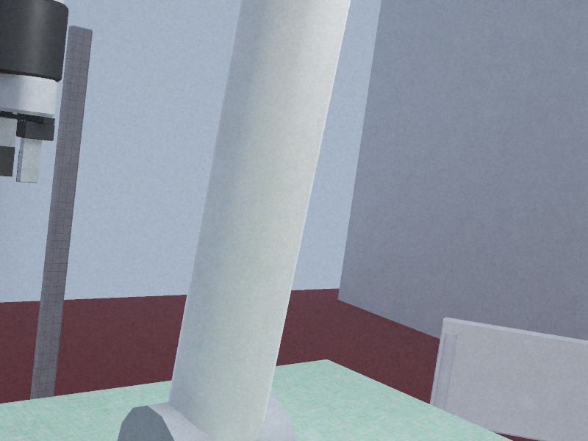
Camera distance of the point at [283, 65]? Roughly is fine.
approx. 373 millimeters
Camera distance of the point at [226, 422]? Roughly is fine.
approx. 407 millimeters
Camera distance of the point at [148, 421]? Roughly is fine.
approx. 415 millimeters
Camera distance of the point at [213, 242]? Roughly is fine.
approx. 395 millimeters
